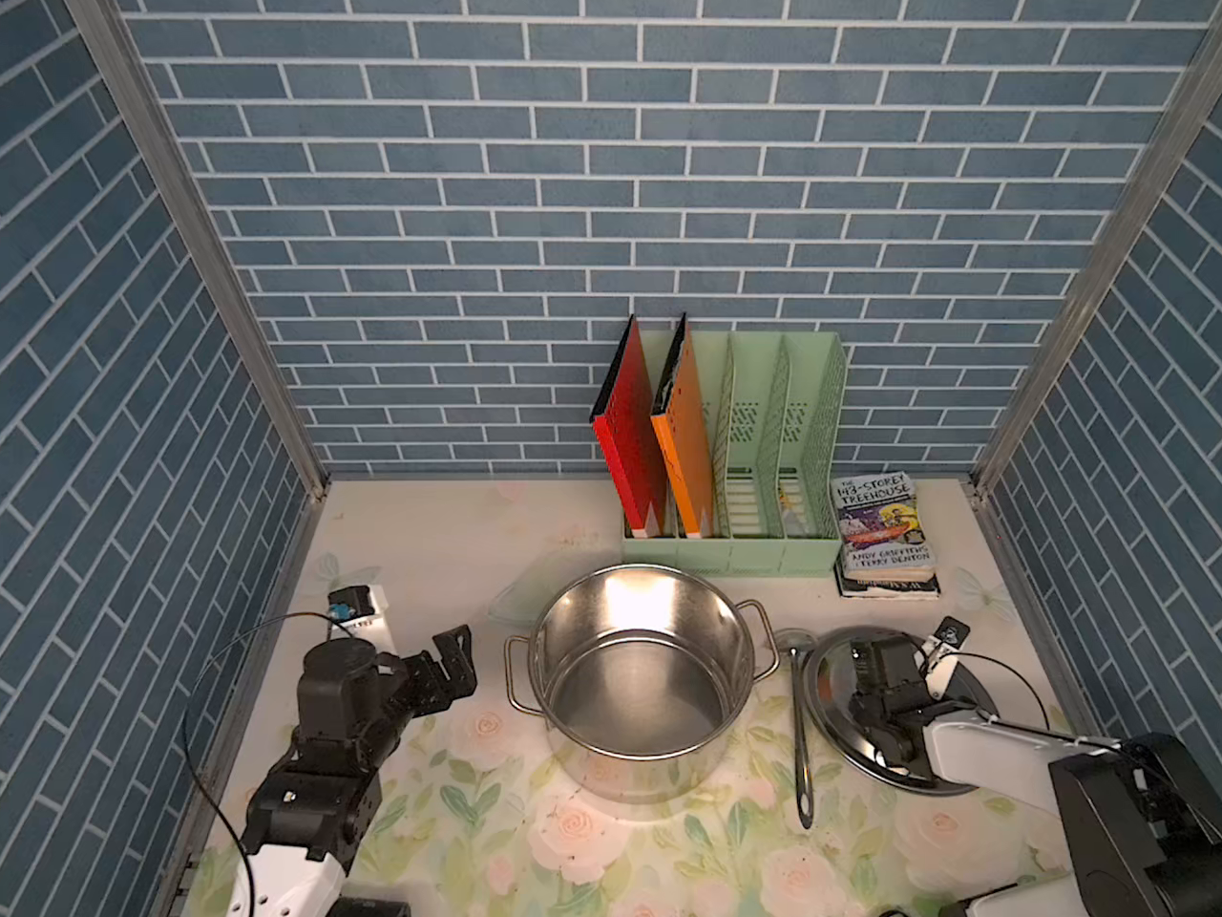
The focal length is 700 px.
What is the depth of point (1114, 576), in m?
0.95
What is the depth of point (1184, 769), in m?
0.48
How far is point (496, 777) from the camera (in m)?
0.90
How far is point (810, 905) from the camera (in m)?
0.80
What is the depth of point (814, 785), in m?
0.88
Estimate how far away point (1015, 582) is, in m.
1.15
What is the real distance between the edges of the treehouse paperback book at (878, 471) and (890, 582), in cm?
20.7
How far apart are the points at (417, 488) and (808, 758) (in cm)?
76.7
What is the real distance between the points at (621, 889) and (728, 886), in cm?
12.6
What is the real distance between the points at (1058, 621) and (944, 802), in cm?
41.3
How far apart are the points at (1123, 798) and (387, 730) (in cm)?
56.7
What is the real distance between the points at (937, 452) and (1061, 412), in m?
0.21
